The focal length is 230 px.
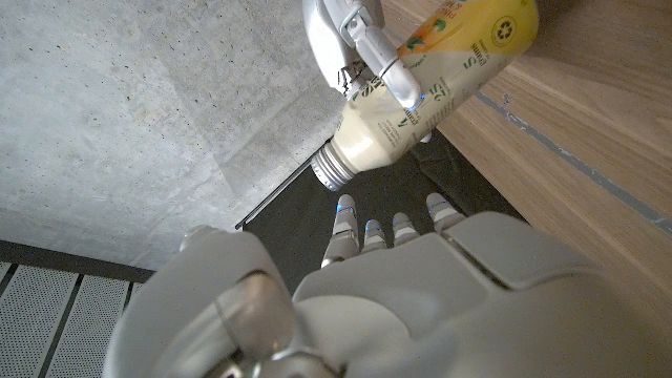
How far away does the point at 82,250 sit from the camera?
1078mm

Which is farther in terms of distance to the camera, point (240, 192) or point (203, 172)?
point (240, 192)

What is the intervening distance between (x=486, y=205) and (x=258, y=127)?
80.4 centimetres

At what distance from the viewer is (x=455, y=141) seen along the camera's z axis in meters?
0.605

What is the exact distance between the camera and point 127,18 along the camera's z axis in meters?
0.615

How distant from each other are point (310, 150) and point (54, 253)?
3.968 ft

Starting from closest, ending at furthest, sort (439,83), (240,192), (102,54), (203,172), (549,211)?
(439,83) < (549,211) < (102,54) < (203,172) < (240,192)

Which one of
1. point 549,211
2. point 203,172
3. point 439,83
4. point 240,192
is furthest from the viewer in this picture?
point 240,192

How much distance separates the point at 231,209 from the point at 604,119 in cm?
124.1

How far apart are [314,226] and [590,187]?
26.88 inches

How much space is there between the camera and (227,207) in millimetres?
1170

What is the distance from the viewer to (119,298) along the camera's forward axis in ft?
3.672

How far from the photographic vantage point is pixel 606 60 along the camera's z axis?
0.591ft

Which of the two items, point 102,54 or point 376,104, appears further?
point 102,54

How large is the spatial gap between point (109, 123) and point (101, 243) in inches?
24.76

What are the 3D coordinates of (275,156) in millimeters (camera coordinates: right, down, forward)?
(-250, -159, 1050)

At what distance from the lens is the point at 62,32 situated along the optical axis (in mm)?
596

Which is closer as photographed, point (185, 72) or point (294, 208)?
point (185, 72)

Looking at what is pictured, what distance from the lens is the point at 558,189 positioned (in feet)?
1.084

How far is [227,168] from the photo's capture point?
3.334ft

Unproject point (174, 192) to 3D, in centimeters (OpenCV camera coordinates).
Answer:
(-68.1, -1.1, 101.8)

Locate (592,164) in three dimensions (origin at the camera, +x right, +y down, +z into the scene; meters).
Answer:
(0.281, -0.031, 0.251)

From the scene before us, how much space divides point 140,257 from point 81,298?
0.249 metres
